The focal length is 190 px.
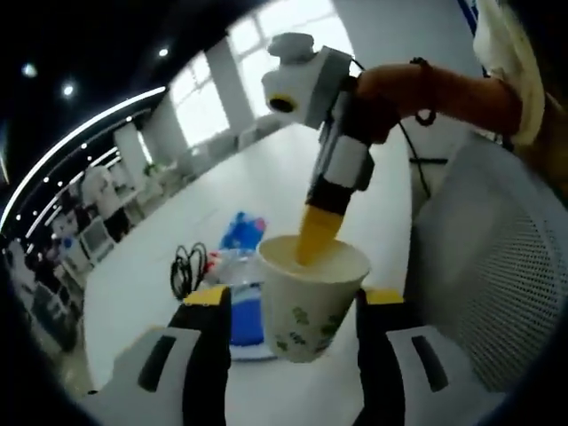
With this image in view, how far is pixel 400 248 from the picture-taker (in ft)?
0.842

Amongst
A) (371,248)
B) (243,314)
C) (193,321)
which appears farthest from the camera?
(371,248)

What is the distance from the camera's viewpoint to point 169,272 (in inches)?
14.91

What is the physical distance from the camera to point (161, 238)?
55.5 cm

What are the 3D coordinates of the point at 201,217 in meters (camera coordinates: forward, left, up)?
(0.582, 0.298, -0.031)

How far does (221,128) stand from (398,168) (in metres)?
3.452

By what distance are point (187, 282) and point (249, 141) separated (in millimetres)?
1472

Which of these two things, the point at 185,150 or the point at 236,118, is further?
the point at 185,150

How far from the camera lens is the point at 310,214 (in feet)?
0.413

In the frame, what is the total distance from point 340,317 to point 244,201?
0.520 meters

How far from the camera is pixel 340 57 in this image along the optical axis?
0.115 metres

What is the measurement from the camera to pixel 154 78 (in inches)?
104.30

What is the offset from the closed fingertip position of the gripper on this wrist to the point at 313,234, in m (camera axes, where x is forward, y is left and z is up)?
(0.002, -0.018, 0.033)

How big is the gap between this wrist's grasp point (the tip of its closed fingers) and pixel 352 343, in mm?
136

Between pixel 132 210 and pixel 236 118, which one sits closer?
pixel 132 210

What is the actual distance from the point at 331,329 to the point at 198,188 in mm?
990

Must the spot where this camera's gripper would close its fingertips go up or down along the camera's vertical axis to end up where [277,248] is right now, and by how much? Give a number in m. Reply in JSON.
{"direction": "up", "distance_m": 0.024}

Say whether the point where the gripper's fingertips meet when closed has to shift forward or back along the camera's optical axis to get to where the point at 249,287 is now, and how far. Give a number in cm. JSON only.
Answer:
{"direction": "forward", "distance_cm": 15.7}

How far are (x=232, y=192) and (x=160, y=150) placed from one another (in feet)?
18.677

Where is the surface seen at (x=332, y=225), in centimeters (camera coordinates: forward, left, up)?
(12.6, -2.8, -1.2)

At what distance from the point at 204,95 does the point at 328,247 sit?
12.756 feet

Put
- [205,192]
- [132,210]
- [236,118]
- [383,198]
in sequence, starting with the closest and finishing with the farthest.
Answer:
[383,198] → [205,192] → [132,210] → [236,118]

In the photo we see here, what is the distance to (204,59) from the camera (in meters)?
2.339

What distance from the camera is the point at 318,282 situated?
0.082 m

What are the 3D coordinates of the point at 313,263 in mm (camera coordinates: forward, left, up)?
(117, -15, -35)

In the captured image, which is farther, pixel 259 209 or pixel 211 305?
pixel 259 209

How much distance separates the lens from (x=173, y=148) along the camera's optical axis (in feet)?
14.266
